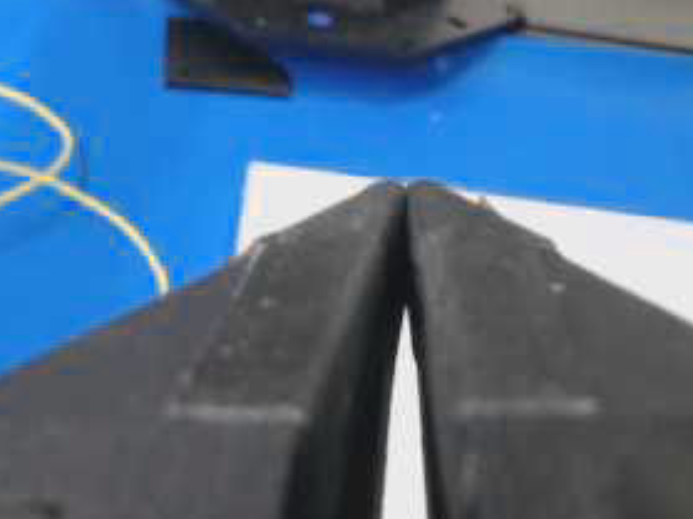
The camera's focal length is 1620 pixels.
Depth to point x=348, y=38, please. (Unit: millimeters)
I'd estimate 671 mm.
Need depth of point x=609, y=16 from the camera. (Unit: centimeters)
Its depth is about 81.8 cm.
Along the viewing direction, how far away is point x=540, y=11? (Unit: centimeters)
About 80.7 cm.
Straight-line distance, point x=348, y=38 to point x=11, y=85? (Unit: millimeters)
They're about 141 mm apart.
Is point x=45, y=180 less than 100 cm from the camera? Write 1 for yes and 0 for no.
1
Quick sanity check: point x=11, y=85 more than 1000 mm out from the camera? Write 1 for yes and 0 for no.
0
